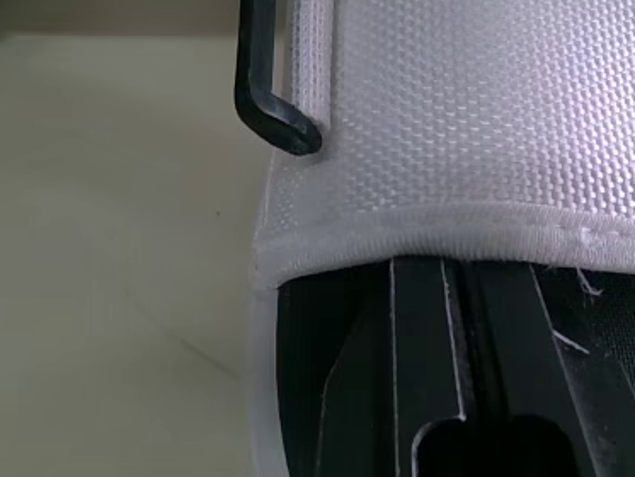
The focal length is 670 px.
Depth-wise, how much farther is the spot at pixel (79, 333) than the spot at pixel (569, 101)?
(1) 30.4 cm
(2) 14.1 cm
(3) 6.5 cm
(4) 3.0 cm
4
depth check: the spot at pixel (489, 353) vs the spot at pixel (411, 33), which is farther
(1) the spot at pixel (411, 33)
(2) the spot at pixel (489, 353)
1
Which sits in front relative to the camera, the spot at pixel (130, 445) or the spot at pixel (378, 74)?
(1) the spot at pixel (378, 74)
(2) the spot at pixel (130, 445)
1
Depth estimate for the spot at pixel (634, 92), please.
(1) 17.0 cm
(2) 4.2 cm
(3) 2.1 cm
(4) 8.4 cm
4
What is the distance between the spot at pixel (130, 445) and the spot at pixel (79, 333), measured point to point (centimeters)?
2.0 cm.
how far between the spot at pixel (489, 353) and the spot at pixel (634, 92)
(1) 27.3 cm
(2) 8.2 cm
(3) 15.0 cm
(4) 4.5 cm
4
